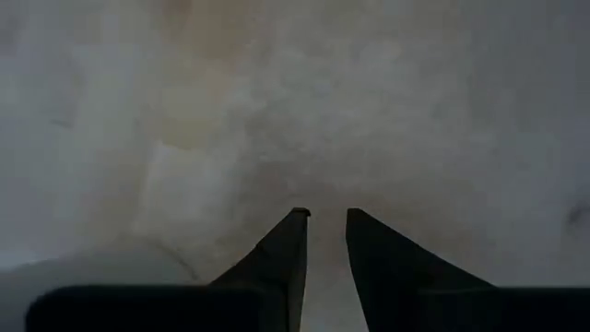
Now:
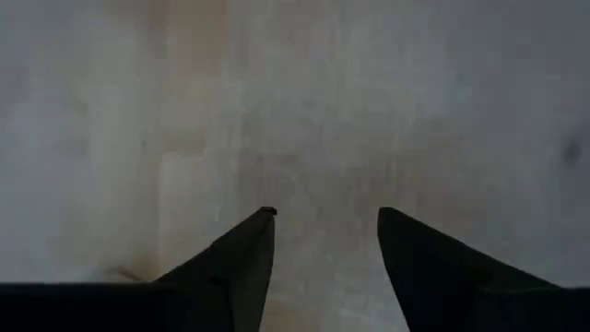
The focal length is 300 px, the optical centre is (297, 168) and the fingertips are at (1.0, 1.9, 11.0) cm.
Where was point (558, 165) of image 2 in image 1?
[559, 223]
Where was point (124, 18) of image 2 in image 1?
out of view
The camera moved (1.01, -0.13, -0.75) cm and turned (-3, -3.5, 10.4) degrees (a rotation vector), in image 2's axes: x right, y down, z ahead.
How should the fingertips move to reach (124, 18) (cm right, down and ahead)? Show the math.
Match in image 1: out of view, so can't triangulate
Estimated depth ≈ 14.7 cm
Right of the camera ≈ -8.6 cm
Down from the camera ≈ -7.5 cm
From the fingertips = (right, down, depth) - fingertips = (-8.6, -7.5, 14.7) - (1.0, 1.9, 11.0) = (-9.6, -9.4, 3.7) cm
Between the fingers? no
